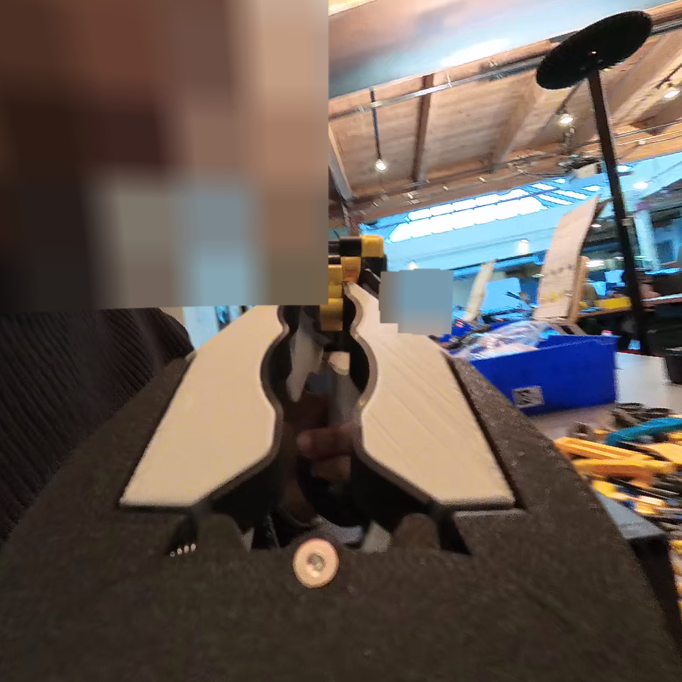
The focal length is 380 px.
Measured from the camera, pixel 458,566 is 2.1 in away.
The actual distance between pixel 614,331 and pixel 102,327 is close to 191.7 in.
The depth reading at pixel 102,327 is 11.4 in.
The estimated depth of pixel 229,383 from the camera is 3.4 in.
